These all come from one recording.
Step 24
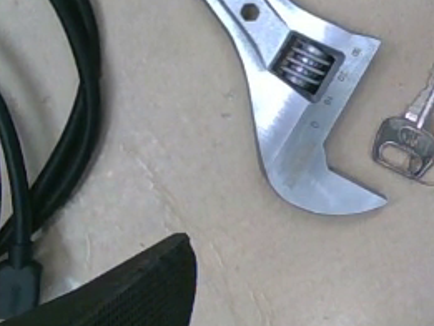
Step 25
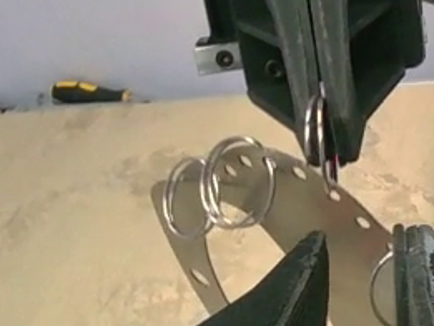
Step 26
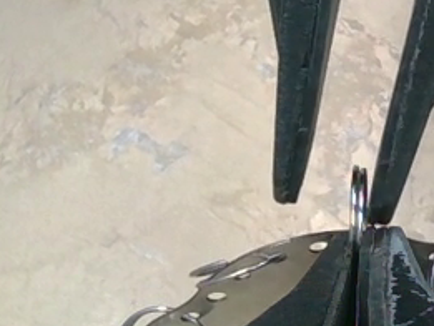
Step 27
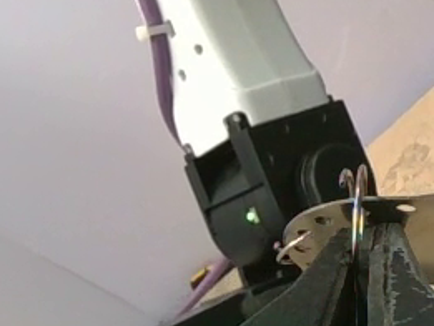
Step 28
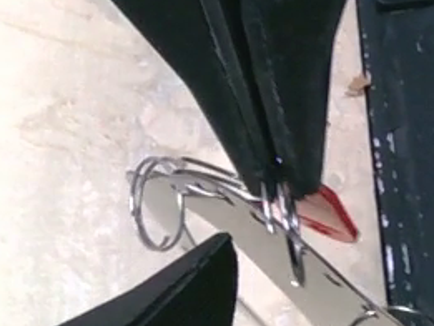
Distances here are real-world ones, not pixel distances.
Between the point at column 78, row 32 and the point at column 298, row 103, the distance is 0.399m.
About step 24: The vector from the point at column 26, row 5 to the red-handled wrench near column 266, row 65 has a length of 0.089m.
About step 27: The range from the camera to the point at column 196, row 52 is 0.335m.
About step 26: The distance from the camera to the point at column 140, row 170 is 0.537m.
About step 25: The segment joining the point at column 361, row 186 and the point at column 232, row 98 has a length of 0.260m.
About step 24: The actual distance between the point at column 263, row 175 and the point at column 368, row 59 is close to 0.061m.
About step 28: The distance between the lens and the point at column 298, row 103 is 0.106m.
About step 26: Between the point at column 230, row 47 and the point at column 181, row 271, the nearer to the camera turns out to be the point at column 181, row 271.
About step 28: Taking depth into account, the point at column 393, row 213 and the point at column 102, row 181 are 0.166m apart.
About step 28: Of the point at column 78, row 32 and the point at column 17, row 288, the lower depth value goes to the point at column 17, row 288.
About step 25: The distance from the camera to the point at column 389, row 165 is 0.699m.
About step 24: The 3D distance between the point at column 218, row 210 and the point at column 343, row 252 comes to 0.050m.
